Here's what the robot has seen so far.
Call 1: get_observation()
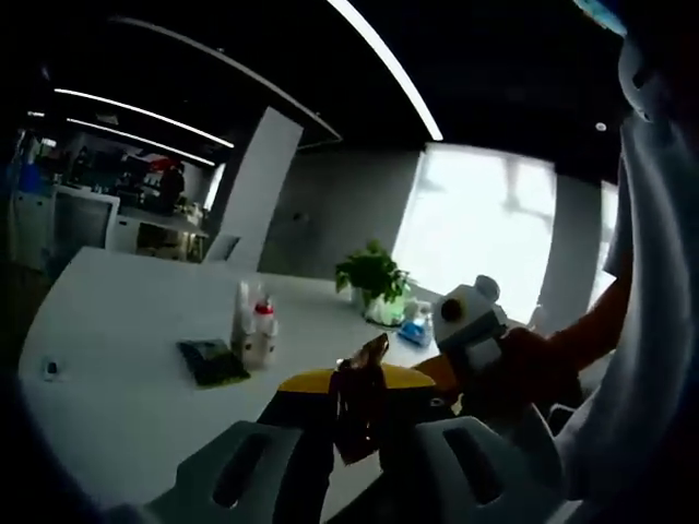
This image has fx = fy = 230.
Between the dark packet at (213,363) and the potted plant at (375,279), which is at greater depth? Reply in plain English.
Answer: For the dark packet at (213,363) versus the potted plant at (375,279), the deeper object is the potted plant.
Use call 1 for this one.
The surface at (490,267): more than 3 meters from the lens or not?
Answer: no
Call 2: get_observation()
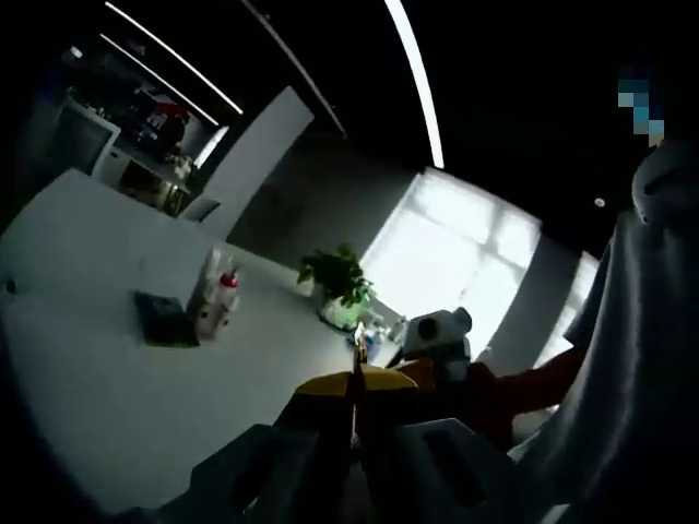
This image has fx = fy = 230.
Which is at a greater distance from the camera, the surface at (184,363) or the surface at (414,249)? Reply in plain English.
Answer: Between the surface at (184,363) and the surface at (414,249), the one lying at greater depth is the surface at (414,249).
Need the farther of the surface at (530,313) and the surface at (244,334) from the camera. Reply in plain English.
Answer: Ranking the surface at (530,313) and the surface at (244,334) by depth, the farther comes out as the surface at (530,313).
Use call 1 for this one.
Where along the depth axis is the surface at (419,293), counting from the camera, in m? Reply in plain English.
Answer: The estimated depth of the surface at (419,293) from the camera is 2.52 meters.
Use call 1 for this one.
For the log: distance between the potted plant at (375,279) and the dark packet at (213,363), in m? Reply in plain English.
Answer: The estimated distance from the dark packet at (213,363) to the potted plant at (375,279) is 0.91 meters.
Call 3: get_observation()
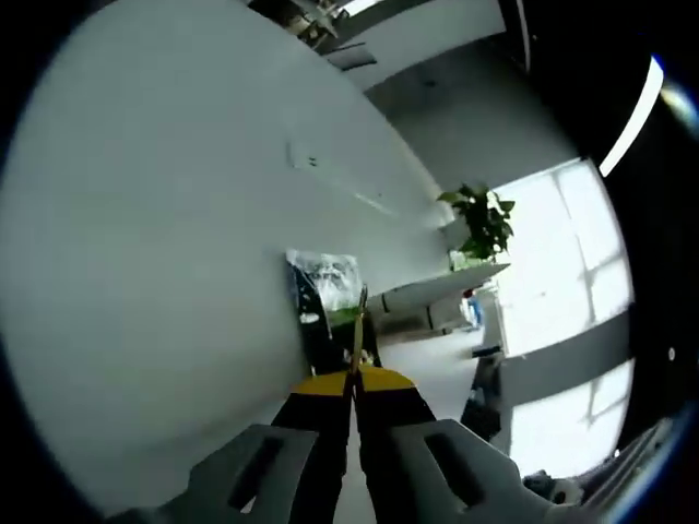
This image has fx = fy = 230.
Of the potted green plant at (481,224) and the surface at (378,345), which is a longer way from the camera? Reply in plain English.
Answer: Comparing how far the potted green plant at (481,224) and the surface at (378,345) are from the camera, the farther is the potted green plant at (481,224).
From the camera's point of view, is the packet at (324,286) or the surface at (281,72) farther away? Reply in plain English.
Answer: Out of the surface at (281,72) and the packet at (324,286), the one further from the camera is the surface at (281,72).
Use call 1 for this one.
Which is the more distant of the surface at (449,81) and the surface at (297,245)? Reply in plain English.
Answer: Of the surface at (449,81) and the surface at (297,245), the camera is farther from the surface at (297,245).
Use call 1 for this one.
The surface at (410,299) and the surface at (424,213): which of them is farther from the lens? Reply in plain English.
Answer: Given the surface at (410,299) and the surface at (424,213), the farther one from the lens is the surface at (424,213).
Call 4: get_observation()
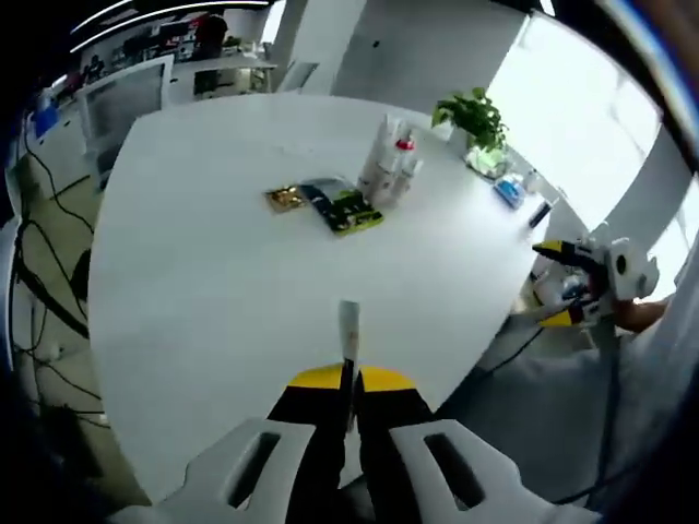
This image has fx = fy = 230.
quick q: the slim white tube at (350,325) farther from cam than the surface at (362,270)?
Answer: no
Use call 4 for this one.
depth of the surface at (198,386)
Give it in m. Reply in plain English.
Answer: The surface at (198,386) lies at roughly 0.18 meters from the camera.
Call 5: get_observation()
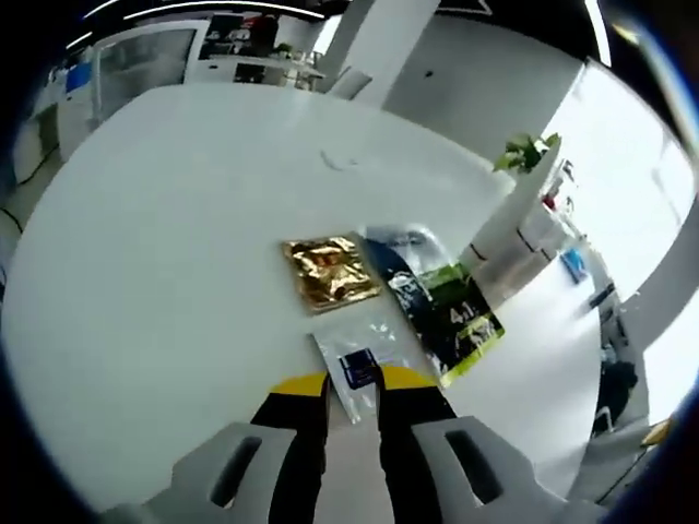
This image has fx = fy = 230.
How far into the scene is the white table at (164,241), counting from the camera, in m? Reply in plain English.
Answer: In this image, the depth of the white table at (164,241) is roughly 0.13 meters.
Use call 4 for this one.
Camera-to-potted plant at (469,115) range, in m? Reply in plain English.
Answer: The potted plant at (469,115) lies at roughly 0.82 meters from the camera.
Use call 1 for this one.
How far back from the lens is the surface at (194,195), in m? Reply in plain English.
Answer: The camera sees the surface at (194,195) at a depth of 4.81 meters.
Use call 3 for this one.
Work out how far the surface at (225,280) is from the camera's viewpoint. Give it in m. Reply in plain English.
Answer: The camera sees the surface at (225,280) at a depth of 0.15 meters.
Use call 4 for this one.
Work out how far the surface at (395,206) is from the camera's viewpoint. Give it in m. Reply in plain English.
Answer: The surface at (395,206) lies at roughly 0.47 meters from the camera.
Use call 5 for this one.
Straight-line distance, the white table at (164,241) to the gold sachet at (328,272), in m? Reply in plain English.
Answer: The real-world distance between the white table at (164,241) and the gold sachet at (328,272) is approximately 0.13 meters.
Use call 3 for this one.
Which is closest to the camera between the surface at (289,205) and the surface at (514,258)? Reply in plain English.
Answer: Depth-wise, of the surface at (289,205) and the surface at (514,258), the nearer is the surface at (289,205).
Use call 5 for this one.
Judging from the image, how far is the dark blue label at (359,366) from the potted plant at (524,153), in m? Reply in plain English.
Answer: The distance from the dark blue label at (359,366) to the potted plant at (524,153) is 1.01 meters.
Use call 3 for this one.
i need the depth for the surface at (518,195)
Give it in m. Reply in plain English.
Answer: The range from the camera to the surface at (518,195) is 1.97 meters.
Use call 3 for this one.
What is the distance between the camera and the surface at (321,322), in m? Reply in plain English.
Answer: The camera is separated from the surface at (321,322) by 0.21 meters.
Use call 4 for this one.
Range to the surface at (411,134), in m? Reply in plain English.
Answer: Looking through the camera, the surface at (411,134) is about 0.38 meters away.
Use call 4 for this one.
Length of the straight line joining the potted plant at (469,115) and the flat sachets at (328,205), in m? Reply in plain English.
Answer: The distance of the potted plant at (469,115) from the flat sachets at (328,205) is about 0.92 meters.
